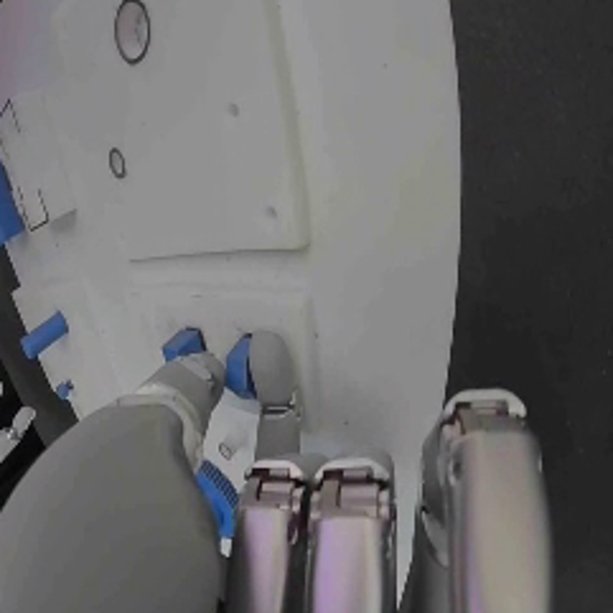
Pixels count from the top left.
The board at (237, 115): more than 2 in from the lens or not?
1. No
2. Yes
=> 2
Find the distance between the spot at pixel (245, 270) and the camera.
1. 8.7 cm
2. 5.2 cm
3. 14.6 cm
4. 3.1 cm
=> 3
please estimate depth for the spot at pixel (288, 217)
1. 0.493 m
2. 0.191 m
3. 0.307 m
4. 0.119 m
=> 4
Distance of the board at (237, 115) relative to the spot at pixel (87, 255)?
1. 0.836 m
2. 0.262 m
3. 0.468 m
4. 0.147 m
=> 4
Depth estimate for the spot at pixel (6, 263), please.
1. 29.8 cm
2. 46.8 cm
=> 1
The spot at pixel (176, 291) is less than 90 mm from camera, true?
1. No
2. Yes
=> 1
